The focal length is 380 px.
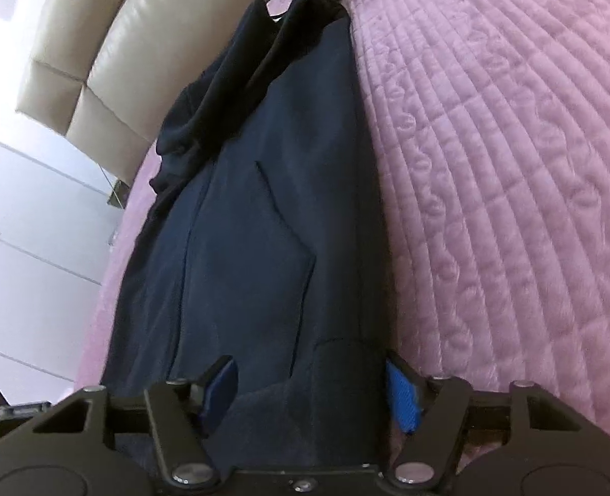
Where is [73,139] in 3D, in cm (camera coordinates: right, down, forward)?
(-88.4, -42.9, 122.1)

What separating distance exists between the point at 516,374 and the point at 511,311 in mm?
22

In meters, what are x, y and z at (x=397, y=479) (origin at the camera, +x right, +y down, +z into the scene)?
(0.015, 0.037, 0.051)

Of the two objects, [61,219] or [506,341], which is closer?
[506,341]

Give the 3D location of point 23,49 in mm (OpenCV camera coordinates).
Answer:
(-1233, -895, 1156)

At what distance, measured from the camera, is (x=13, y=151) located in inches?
61.11

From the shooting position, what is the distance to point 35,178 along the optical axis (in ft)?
5.21

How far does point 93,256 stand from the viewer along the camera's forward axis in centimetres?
164.7

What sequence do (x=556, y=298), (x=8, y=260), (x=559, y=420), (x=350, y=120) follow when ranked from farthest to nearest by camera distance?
1. (x=8, y=260)
2. (x=350, y=120)
3. (x=556, y=298)
4. (x=559, y=420)

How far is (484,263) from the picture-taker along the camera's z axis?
0.13 metres

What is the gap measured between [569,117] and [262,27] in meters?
0.38

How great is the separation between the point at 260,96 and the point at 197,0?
24.72 inches

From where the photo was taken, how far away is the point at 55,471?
4.6 cm

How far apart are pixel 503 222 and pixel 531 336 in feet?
0.15

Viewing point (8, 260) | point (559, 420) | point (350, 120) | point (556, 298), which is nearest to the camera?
point (559, 420)

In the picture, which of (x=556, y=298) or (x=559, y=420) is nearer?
(x=559, y=420)

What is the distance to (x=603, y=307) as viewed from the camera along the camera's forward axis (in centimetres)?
8.7

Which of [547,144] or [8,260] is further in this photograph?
[8,260]

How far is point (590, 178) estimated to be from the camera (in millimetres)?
104

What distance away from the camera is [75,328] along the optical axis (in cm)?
147.8

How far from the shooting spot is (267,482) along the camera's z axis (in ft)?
0.17

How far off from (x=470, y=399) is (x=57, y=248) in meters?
1.93

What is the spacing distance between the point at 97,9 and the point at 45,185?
3.644 ft
